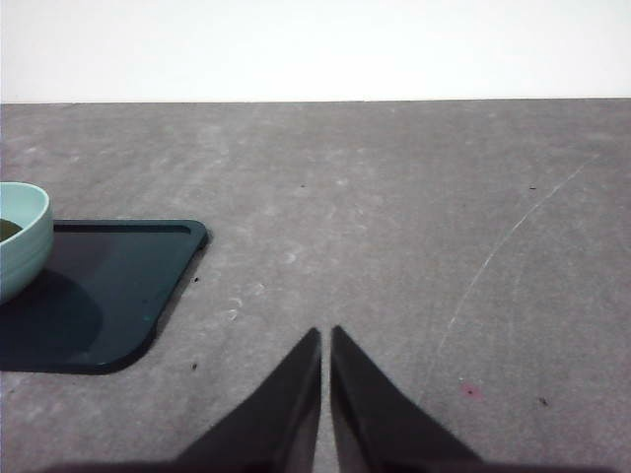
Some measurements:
1. How far is the spot at pixel (68, 339) from where the picture was taken?
approximately 11.0 inches
2. How far is the spot at pixel (81, 349) from where the picture was taken?
approximately 10.7 inches
3. How far is the spot at pixel (534, 458) from where the picture was taken?
approximately 8.2 inches
